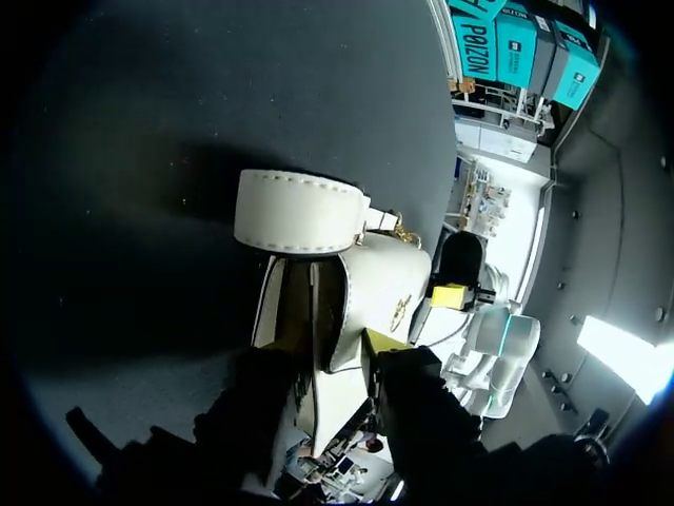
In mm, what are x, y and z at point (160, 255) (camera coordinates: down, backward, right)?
(2, -62, -63)

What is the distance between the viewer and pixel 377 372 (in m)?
0.078

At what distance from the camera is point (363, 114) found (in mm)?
138

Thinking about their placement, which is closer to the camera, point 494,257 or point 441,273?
point 441,273

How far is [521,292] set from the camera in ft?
11.299

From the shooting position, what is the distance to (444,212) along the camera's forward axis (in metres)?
0.682

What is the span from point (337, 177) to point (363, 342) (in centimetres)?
10.0

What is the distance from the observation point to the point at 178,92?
4.6 cm

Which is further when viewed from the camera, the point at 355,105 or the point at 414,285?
the point at 414,285

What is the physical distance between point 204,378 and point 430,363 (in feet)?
0.366

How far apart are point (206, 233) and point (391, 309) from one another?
0.405 ft

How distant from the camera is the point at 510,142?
278.8 cm

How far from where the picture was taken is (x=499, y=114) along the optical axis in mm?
2454

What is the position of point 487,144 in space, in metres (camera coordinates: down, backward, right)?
(-2.065, -3.247, 2.930)

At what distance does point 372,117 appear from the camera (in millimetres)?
148

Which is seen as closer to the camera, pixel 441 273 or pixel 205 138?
pixel 205 138

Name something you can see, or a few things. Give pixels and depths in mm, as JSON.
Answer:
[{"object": "bag", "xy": [390, 274], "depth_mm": 135}]

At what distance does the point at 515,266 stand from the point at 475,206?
1.629m
